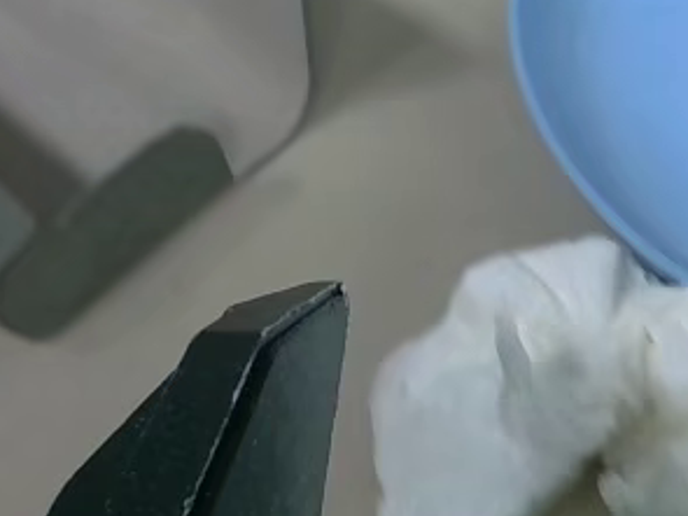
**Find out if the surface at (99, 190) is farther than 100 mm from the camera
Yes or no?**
yes

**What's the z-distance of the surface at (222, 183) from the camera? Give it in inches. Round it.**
9 in

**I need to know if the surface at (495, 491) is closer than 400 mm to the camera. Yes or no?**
yes

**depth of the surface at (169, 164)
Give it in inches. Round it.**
8 in

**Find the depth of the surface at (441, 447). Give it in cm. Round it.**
16 cm

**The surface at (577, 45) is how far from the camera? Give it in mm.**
224 mm

